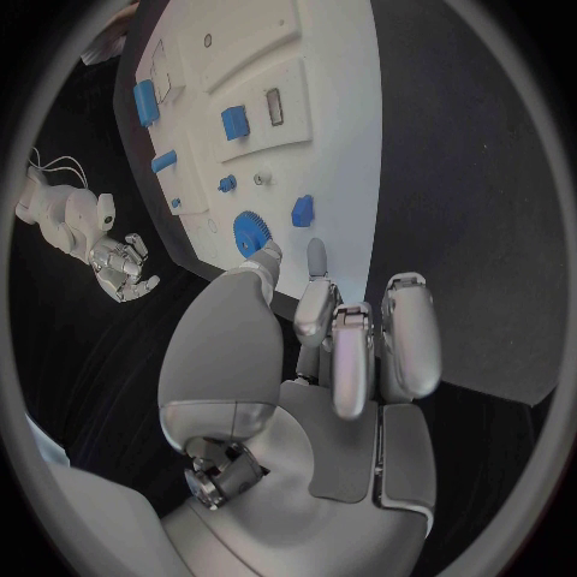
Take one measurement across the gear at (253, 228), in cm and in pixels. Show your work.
Physical size ≈ 4.7 cm
Endpoints: (235, 242), (263, 221)
Apparent size = √((263 - 235)² + (242 - 221)²) = 35 px
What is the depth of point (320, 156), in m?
0.123
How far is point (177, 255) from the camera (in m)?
0.498
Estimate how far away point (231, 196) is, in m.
0.203
